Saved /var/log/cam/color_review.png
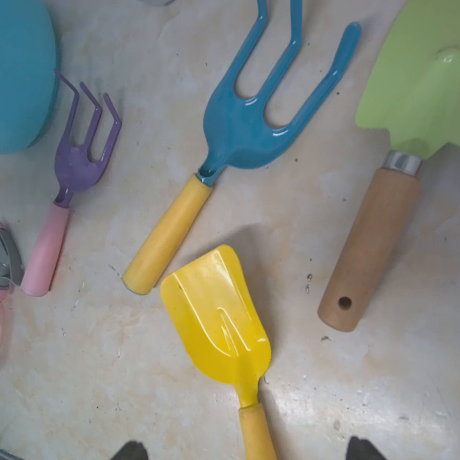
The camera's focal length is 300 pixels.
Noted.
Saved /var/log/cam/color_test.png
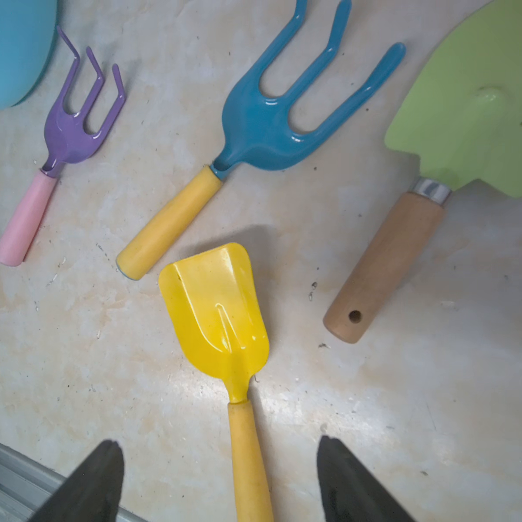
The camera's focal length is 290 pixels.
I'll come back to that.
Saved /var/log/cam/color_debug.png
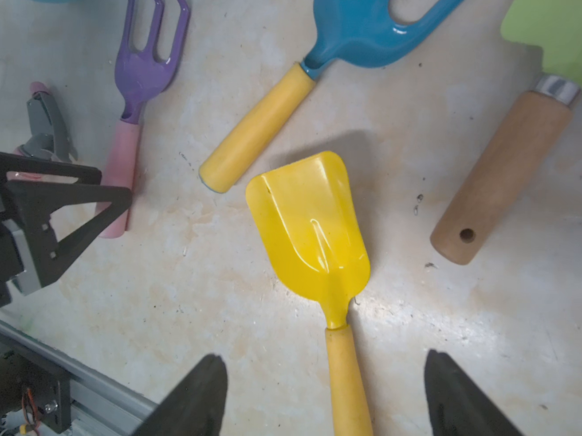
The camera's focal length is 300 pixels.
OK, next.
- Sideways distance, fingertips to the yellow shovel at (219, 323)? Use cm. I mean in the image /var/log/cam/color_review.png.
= 2.1 to the left
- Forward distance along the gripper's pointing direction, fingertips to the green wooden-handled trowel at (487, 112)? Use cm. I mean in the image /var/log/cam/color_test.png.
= 9.6
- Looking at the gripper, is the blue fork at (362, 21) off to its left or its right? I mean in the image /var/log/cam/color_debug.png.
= right
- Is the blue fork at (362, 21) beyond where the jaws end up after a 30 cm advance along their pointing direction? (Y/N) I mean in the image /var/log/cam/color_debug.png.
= N
